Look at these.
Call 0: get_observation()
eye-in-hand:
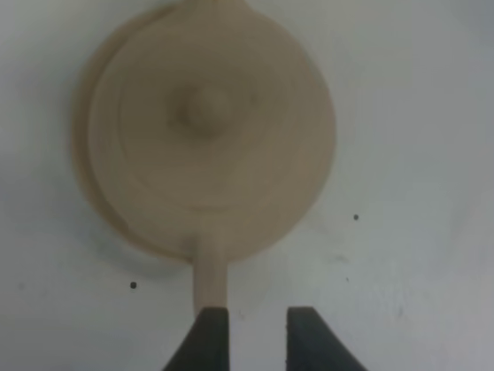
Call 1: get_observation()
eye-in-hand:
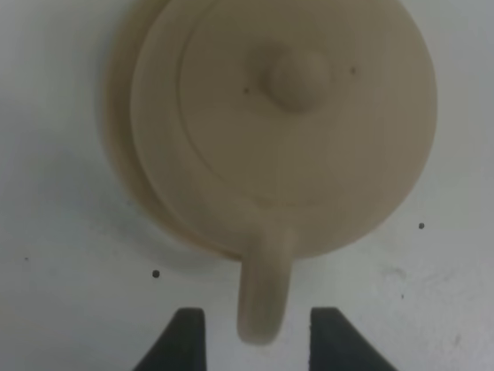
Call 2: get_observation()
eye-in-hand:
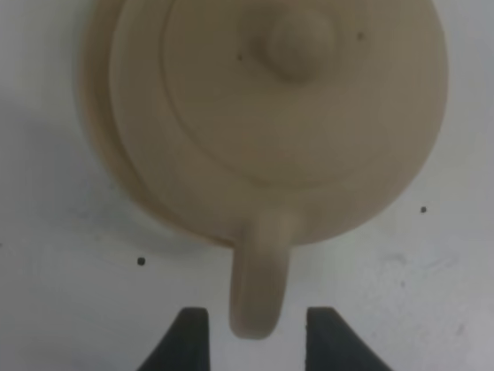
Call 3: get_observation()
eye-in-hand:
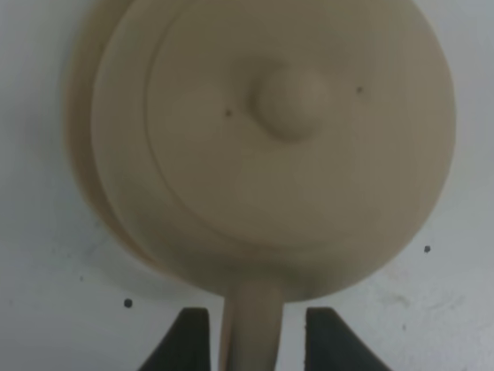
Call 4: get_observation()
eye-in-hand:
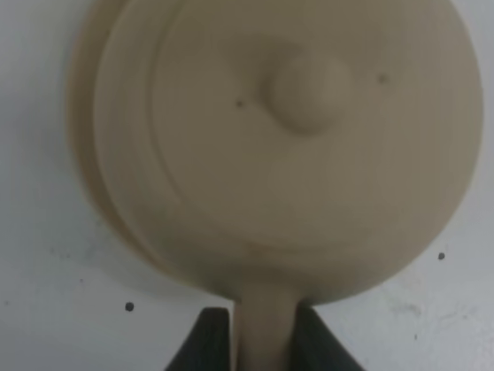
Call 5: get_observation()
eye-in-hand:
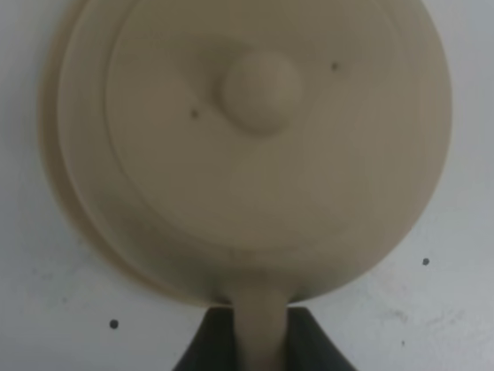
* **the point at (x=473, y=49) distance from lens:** 17.9 cm
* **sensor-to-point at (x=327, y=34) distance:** 16.3 cm
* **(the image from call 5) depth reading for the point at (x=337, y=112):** 16.5 cm
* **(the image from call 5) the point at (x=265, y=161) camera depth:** 16.0 cm
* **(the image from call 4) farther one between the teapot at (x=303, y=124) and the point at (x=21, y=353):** the point at (x=21, y=353)
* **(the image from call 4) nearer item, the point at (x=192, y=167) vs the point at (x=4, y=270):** the point at (x=192, y=167)
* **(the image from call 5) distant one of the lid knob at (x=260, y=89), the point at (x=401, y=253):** the point at (x=401, y=253)
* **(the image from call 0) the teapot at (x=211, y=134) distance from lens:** 21.1 cm
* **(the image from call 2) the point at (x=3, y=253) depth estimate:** 19.7 cm
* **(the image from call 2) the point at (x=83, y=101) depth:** 18.9 cm
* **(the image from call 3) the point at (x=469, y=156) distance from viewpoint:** 19.3 cm
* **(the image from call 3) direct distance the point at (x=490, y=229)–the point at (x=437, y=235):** 1.9 cm
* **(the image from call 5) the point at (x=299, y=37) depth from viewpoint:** 16.1 cm
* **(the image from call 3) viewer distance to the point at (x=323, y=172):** 14.2 cm
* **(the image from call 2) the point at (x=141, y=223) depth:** 19.9 cm
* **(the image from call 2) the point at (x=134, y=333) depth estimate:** 20.5 cm
